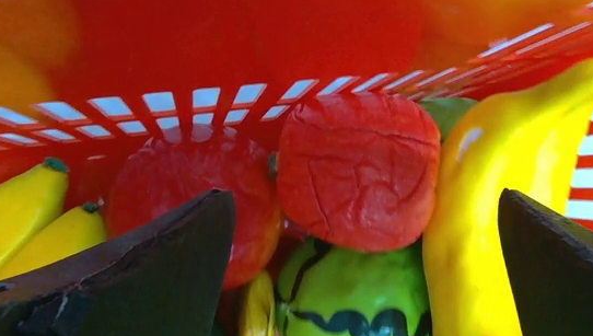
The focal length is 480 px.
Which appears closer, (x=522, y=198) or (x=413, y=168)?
(x=522, y=198)

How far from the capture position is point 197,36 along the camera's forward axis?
0.339ft

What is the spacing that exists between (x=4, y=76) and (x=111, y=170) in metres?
0.12

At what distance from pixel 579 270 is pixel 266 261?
14.1 cm

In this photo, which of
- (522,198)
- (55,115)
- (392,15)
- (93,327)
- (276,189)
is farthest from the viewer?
(276,189)

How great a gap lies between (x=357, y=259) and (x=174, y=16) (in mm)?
136

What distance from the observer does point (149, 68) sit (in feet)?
0.40

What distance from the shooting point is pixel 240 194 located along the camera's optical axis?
0.632 feet

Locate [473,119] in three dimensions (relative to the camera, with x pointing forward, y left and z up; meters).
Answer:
(0.175, -0.068, 0.018)

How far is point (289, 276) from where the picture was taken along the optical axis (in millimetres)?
213

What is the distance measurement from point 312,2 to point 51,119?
4.62 inches

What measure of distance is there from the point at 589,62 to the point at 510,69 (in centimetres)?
3.7

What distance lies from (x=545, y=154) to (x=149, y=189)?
0.504 ft

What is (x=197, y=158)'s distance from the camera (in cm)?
19.5

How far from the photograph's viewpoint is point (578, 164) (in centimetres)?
19.4

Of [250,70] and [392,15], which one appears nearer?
[392,15]

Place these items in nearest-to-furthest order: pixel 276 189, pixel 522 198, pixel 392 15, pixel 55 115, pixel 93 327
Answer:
pixel 93 327 → pixel 392 15 → pixel 522 198 → pixel 55 115 → pixel 276 189

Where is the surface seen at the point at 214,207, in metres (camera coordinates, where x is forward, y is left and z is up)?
(0.136, 0.022, -0.011)

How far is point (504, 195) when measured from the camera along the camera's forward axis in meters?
0.14

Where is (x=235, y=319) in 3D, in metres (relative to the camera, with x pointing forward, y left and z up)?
(0.227, 0.028, -0.070)

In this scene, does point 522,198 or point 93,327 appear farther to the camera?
point 522,198

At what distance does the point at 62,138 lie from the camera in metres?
0.20

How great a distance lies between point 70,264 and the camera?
0.10 metres
